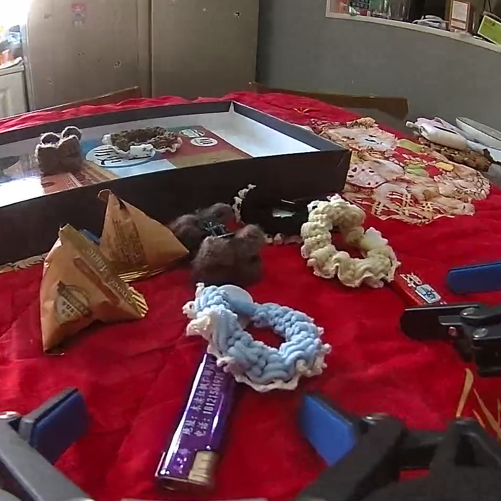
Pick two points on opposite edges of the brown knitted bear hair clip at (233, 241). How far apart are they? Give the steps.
Actual size ~ 4.5 cm
Edges: (191, 261), (261, 229)
Size in the image = sqrt((261 - 191)**2 + (261 - 229)**2) = 77 px
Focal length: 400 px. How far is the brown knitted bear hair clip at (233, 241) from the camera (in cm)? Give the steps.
Distance from the camera = focal length * actual size / size in the image = 400 * 4.5 / 77 = 23.4 cm
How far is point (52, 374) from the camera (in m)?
0.173
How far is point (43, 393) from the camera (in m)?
0.164
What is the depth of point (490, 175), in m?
0.511
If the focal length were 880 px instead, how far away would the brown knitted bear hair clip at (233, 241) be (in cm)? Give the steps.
Distance from the camera = focal length * actual size / size in the image = 880 * 4.5 / 77 = 51.4 cm
